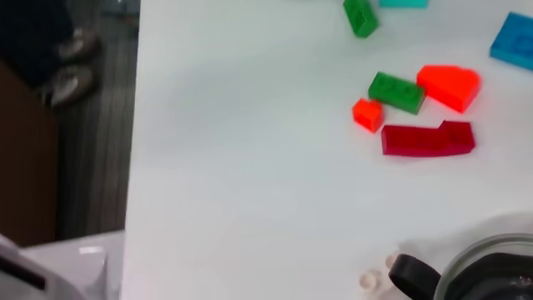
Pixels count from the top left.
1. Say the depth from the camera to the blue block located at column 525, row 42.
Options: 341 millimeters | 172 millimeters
341 millimeters
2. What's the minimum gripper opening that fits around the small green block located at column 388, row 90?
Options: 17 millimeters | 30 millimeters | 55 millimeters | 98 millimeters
17 millimeters
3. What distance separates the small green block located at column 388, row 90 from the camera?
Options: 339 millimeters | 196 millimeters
339 millimeters
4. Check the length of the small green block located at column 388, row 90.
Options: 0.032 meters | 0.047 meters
0.032 meters
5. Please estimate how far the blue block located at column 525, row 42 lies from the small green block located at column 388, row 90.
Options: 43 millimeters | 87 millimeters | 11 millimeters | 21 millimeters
87 millimeters
